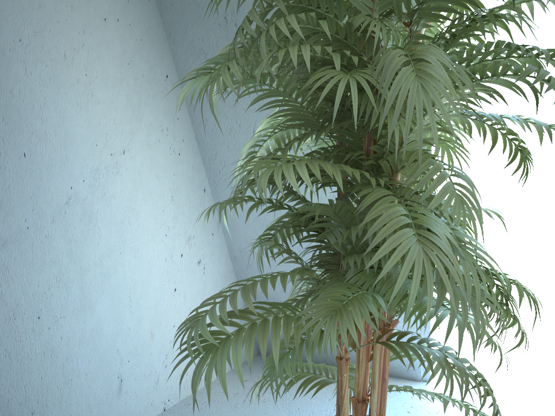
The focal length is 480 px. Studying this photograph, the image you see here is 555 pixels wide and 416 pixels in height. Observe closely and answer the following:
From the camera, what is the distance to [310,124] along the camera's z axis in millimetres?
1186

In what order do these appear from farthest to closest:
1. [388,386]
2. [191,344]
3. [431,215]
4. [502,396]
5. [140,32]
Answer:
[502,396], [140,32], [388,386], [191,344], [431,215]

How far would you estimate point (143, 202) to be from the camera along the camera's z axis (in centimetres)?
203

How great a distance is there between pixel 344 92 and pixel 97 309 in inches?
50.1

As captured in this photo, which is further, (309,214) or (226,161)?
(226,161)

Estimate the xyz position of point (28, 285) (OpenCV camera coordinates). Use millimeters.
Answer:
(-778, 243, 1502)

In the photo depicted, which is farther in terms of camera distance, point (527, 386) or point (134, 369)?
point (527, 386)

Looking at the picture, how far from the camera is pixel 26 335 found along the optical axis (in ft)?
4.94

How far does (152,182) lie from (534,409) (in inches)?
89.2

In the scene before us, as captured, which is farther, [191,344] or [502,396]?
[502,396]

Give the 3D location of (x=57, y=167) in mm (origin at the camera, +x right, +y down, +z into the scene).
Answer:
(-727, -135, 1586)

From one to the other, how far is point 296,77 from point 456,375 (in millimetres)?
984

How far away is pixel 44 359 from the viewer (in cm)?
157

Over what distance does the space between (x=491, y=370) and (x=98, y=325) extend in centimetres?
241

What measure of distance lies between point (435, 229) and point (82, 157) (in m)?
1.34

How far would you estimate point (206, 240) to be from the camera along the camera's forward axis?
2.53m

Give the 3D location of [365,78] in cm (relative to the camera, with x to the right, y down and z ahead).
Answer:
(18, -26, 99)

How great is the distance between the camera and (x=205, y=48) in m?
2.09

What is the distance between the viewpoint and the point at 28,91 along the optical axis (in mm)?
1470

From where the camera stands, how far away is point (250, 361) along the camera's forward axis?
2.68ft

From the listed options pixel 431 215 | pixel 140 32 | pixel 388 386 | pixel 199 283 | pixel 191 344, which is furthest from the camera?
pixel 199 283

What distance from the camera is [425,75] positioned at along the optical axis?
0.69 m

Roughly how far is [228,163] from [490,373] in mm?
2071
